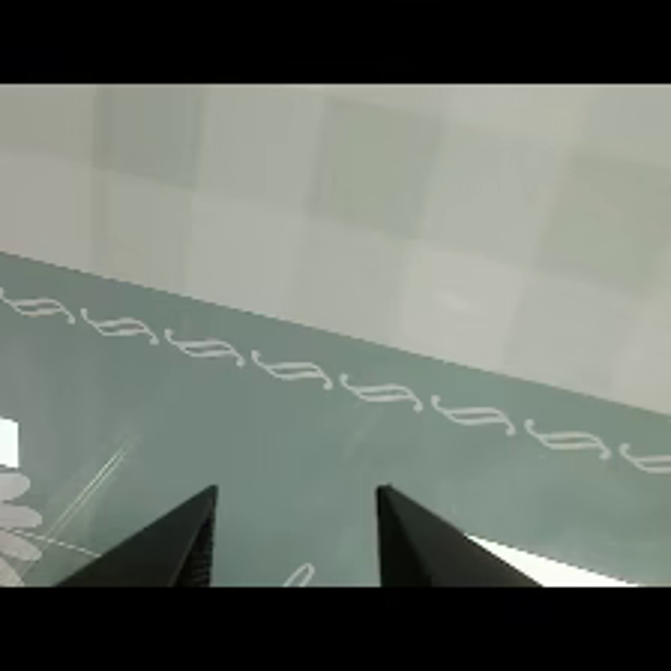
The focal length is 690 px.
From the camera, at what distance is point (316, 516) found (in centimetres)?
29.5

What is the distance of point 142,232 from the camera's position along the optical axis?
0.259m

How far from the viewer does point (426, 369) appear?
25.9 centimetres

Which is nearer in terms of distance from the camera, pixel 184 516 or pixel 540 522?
pixel 184 516

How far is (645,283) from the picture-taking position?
234 mm

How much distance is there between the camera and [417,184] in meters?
0.233

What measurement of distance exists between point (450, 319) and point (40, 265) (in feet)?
0.528

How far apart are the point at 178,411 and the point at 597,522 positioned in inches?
6.84

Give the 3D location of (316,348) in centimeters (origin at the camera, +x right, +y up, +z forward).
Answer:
(1.0, 1.0, 26.4)

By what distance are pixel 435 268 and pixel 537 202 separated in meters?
0.039

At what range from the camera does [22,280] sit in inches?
10.88

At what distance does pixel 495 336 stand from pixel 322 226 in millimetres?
75

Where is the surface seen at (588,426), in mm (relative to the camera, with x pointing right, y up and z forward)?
(111, -20, 257)

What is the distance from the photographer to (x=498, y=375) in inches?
10.05

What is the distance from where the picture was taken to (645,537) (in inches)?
10.61

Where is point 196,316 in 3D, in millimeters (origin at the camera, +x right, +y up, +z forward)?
(-37, 23, 268)

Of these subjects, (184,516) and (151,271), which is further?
(151,271)

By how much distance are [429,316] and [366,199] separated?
0.048 m

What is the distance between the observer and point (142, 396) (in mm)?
287

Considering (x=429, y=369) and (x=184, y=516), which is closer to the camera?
(x=184, y=516)

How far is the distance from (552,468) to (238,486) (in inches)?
5.04
